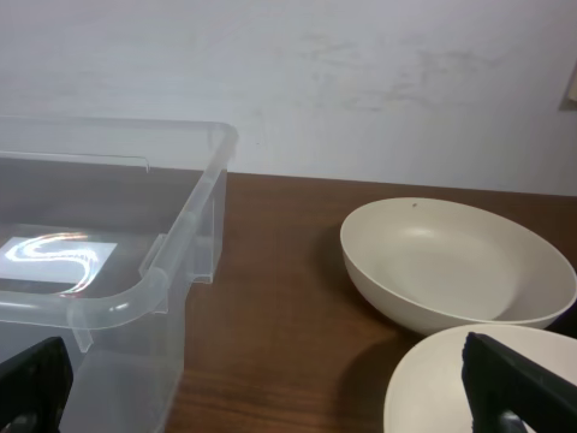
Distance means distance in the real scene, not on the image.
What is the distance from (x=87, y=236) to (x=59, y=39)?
325 millimetres

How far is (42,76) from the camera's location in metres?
0.572

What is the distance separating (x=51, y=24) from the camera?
0.537 meters

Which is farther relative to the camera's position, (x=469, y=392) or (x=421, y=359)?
(x=421, y=359)

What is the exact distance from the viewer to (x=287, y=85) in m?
0.566

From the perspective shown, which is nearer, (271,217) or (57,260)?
(57,260)

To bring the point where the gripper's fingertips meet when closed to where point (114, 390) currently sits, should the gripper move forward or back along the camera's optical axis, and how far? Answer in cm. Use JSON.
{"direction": "forward", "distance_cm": 10.4}

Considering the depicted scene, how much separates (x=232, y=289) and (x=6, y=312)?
0.762 feet

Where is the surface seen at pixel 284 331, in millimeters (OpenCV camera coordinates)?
(-4, 98, 333)

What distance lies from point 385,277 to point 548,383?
340mm

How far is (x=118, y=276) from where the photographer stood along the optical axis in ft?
1.237

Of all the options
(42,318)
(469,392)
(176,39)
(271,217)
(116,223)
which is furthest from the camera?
(176,39)

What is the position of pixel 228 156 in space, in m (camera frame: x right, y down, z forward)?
(-0.051, -0.050, 0.326)

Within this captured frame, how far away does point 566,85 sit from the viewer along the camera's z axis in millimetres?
542

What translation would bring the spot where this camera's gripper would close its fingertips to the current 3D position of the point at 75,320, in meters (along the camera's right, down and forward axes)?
(-0.080, 0.008, 0.058)

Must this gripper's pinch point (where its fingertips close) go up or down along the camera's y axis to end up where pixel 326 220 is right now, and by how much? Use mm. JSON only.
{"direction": "up", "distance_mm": 29}

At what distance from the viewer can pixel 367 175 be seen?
621mm

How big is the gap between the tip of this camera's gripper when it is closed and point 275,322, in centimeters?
25.3

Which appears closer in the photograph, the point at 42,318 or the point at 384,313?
the point at 42,318

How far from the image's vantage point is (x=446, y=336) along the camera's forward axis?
0.275m

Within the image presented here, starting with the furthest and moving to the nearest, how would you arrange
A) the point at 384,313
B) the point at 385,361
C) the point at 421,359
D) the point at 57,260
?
the point at 57,260 → the point at 384,313 → the point at 385,361 → the point at 421,359

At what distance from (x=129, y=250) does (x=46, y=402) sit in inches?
13.86

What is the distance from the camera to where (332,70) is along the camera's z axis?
55.3 cm

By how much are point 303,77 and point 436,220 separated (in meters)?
0.270

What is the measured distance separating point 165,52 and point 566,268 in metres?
0.542

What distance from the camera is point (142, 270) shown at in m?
0.377

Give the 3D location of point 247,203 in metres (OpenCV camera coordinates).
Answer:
(-0.057, -0.017, 0.530)
